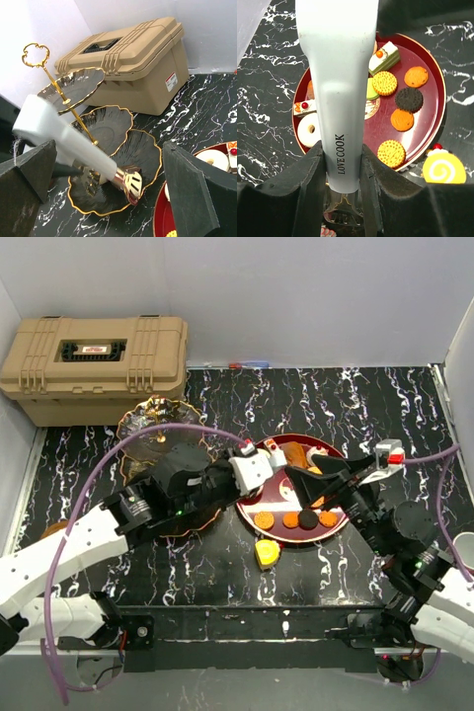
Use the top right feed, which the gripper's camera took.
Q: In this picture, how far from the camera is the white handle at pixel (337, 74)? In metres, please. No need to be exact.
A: 0.07 metres.
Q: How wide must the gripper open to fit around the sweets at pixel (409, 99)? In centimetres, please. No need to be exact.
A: 5 centimetres.
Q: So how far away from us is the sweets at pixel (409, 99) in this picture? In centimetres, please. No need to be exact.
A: 39 centimetres.
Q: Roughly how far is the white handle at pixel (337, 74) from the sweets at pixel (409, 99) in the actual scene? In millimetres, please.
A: 337 millimetres.
